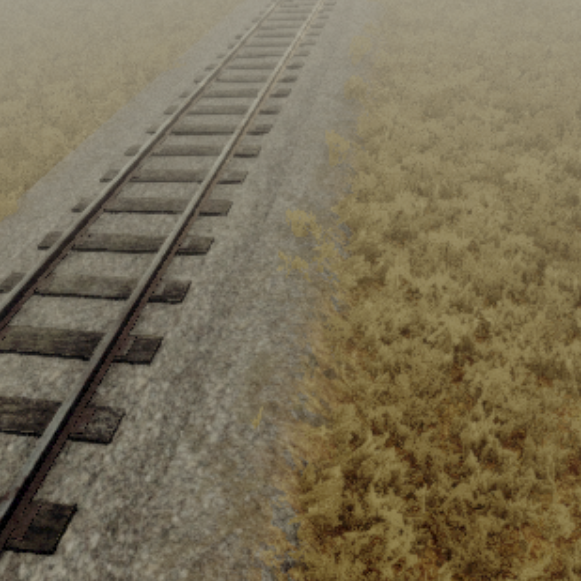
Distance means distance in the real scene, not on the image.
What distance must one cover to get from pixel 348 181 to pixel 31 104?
9857 millimetres

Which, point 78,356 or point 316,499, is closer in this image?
point 316,499

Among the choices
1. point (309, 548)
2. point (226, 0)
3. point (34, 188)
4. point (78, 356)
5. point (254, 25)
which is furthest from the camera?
point (226, 0)

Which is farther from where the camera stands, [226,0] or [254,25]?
[226,0]

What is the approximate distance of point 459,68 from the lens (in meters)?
15.1

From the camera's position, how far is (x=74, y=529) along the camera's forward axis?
4.80m

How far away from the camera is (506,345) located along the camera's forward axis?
22.6 feet

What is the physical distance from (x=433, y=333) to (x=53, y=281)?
478 cm

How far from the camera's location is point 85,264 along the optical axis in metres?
8.06

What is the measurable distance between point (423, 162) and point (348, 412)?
566 centimetres

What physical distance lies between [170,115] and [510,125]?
275 inches

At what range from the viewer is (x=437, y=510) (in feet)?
18.0

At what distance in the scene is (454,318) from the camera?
6.93 meters

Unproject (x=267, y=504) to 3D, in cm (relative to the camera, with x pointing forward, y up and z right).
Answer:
(516, -184, -20)

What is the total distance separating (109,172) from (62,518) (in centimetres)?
690

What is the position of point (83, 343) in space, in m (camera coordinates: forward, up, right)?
(6.61, -0.58, -2.30)

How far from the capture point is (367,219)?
905 centimetres

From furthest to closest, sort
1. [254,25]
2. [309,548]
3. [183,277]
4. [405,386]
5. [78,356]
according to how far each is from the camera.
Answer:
1. [254,25]
2. [183,277]
3. [78,356]
4. [405,386]
5. [309,548]

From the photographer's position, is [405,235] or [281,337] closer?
[281,337]

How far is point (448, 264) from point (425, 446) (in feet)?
10.5

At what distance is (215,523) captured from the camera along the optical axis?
4.96m

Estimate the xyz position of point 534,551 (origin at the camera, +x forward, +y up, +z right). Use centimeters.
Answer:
(521, -223, 208)

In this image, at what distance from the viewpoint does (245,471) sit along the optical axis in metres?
5.38
